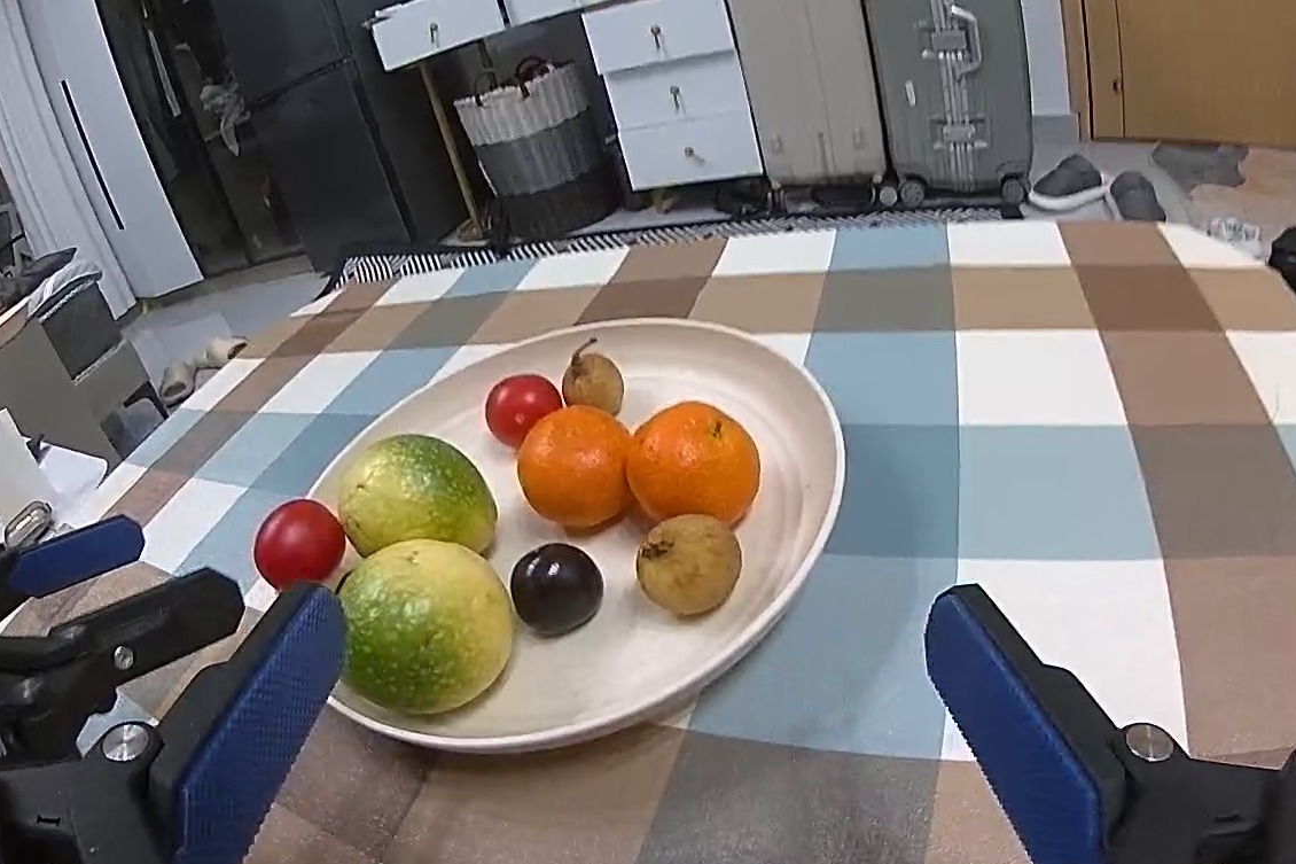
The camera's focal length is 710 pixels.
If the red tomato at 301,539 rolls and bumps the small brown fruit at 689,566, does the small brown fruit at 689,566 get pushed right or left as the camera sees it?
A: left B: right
B: right

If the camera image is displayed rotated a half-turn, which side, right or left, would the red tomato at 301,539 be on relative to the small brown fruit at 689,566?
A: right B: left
A: right

